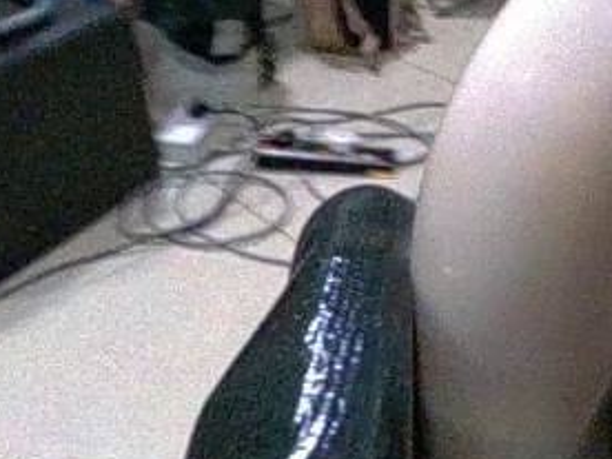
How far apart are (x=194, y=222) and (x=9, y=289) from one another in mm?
249

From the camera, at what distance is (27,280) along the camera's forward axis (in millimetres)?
1253

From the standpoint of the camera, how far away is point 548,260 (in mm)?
65

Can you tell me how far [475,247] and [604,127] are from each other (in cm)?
1.3

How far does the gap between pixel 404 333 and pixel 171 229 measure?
1.257 metres

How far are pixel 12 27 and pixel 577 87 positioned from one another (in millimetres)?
1220

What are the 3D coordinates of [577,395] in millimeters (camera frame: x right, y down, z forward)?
(21, 13, 69)

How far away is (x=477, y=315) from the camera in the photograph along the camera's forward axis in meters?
0.068

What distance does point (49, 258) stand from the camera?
1282 millimetres

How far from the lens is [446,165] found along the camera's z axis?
0.069 metres

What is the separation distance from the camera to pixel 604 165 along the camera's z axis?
61 mm

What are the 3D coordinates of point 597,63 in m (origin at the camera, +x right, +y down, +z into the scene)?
(0.020, -0.011, 0.059)

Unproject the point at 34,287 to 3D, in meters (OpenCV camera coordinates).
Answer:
(-0.346, 0.072, 1.239)

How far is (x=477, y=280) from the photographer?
0.067 meters

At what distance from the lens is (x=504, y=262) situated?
0.066 meters

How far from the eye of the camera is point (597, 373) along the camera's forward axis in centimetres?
6.8

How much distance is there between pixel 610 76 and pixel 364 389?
27mm
